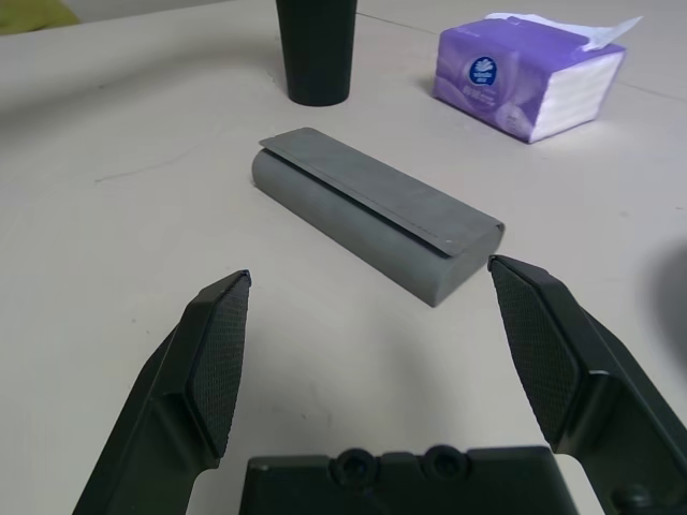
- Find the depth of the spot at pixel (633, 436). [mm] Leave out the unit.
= 72
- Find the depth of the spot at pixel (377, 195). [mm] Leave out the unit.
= 240
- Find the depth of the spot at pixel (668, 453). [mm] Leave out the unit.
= 64
